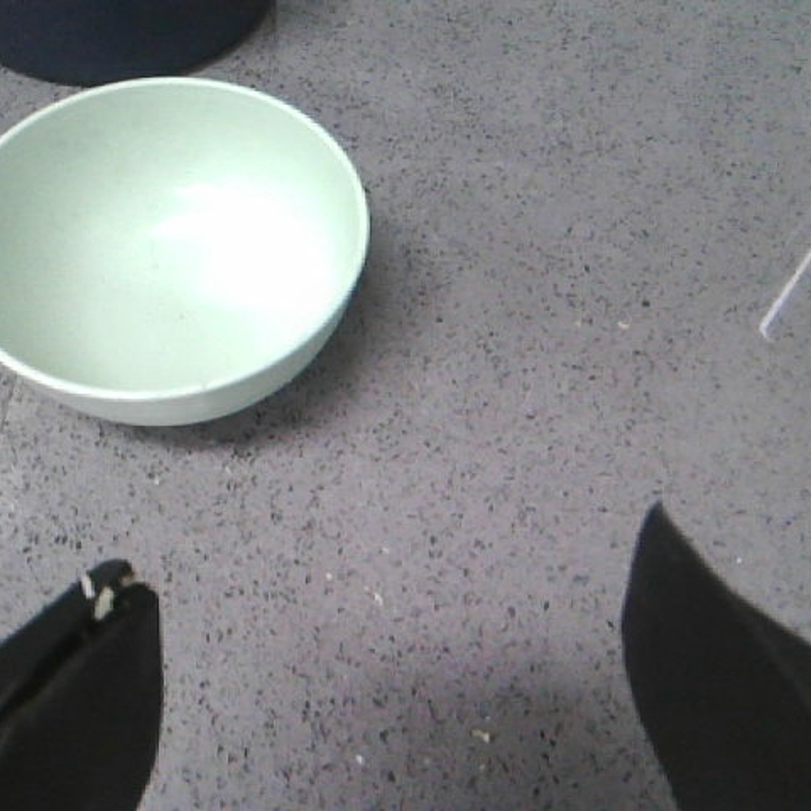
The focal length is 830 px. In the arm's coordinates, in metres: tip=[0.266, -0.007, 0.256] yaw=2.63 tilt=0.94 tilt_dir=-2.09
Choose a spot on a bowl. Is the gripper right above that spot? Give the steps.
Bowl: pixel (156, 244)
Spot straight below the gripper: (386, 779)
Gap right in the picture ≈ -0.086 m
Gap up in the picture ≈ 0.190 m
Picture right, in the arm's axes = (cos(yaw), sin(yaw)) = (cos(2.63), sin(2.63)) = (-0.872, 0.490)
Picture up, in the arm's axes = (-sin(yaw), cos(yaw)) = (-0.490, -0.872)
Move = gap right * picture right + gap up * picture up = -0.086 * (-0.872, 0.490) + 0.190 * (-0.490, -0.872) = (-0.018, -0.208) m
Target = tip + move = (0.266, -0.007) + (-0.018, -0.208) = (0.248, -0.215) m
Length of the move = sqrt((-0.018)^2 + (-0.208)^2) = 0.209 m
Lined up (within 0.02 m)? 0.209 >= 0.02, so no
